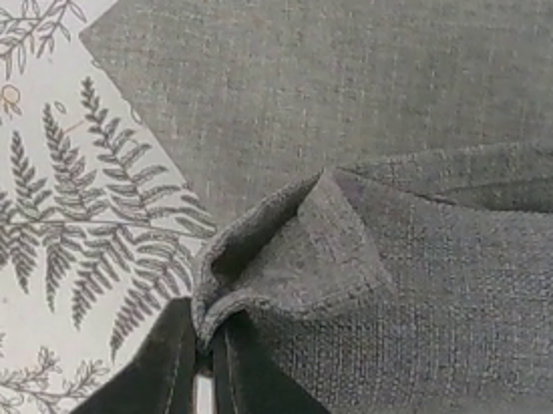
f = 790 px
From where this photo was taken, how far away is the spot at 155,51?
25.9 cm

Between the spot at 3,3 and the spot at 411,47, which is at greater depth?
the spot at 3,3

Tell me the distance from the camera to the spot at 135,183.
27.5 cm

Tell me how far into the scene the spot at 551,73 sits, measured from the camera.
21.8 cm

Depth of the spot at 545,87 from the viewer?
21.9 cm

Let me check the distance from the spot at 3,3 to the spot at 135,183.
8.3 cm

